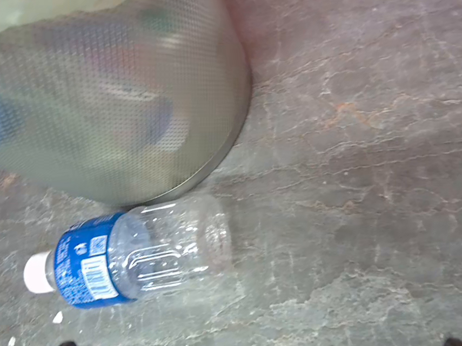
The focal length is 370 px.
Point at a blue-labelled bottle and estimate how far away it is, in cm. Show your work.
Position in the image: (132, 253)
Opposite edges: (116, 213), (137, 298)
Size in the image = sqrt((137 - 116)^2 + (298 - 213)^2) = 88 px
Physical size: about 5.9 cm
Depth = focal length * physical size / size in the image = 370 * 5.9 / 88 = 24.8 cm
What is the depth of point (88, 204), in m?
0.355
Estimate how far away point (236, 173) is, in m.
0.320
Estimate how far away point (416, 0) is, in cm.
33.3
